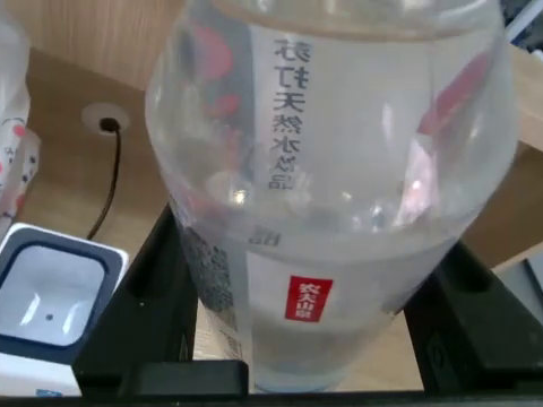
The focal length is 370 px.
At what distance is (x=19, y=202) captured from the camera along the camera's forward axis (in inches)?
14.11

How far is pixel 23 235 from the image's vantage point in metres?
0.29

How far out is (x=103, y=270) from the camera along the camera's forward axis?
0.31 m

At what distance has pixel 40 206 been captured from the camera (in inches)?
14.73

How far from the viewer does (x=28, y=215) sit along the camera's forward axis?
36.3 centimetres

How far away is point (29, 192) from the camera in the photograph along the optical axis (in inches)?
14.95

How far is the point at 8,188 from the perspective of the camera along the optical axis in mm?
335
